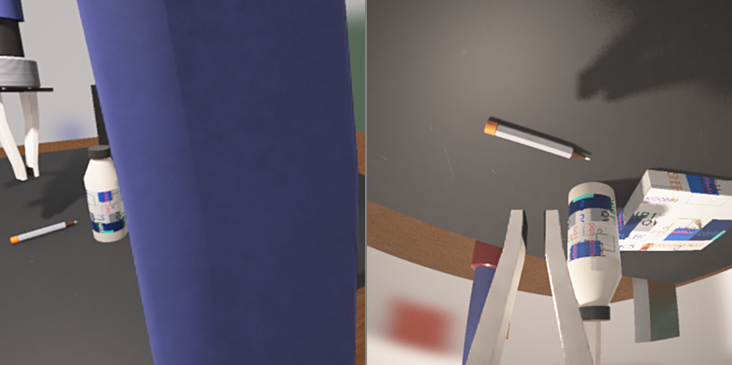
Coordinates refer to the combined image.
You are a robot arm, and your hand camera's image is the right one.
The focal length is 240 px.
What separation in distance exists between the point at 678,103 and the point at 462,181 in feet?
0.773

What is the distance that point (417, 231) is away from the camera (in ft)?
7.994

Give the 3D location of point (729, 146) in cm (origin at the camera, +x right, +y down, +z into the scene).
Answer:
(18.1, -3.6, 19.7)

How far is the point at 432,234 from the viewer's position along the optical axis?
2457 millimetres

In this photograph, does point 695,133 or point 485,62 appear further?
point 695,133

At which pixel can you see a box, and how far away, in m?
(678, 208), 0.248 m

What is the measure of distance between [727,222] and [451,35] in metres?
0.380

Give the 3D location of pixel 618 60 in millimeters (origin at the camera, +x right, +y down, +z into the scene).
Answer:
(47, -83, 146)

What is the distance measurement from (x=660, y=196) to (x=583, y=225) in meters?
0.084

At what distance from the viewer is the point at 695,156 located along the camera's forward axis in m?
0.214

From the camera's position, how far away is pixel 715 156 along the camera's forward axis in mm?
211

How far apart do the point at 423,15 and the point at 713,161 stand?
28.9cm

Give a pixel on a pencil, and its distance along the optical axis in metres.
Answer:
(532, 140), 0.201 metres

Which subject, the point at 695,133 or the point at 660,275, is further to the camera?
the point at 660,275

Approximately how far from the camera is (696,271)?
0.566 meters

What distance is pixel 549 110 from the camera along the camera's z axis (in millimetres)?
185

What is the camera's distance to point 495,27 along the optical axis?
131mm

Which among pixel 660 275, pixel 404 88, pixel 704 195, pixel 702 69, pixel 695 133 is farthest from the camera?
pixel 660 275

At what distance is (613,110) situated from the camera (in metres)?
0.182

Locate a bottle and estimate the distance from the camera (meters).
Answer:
[594,249], 0.213 meters
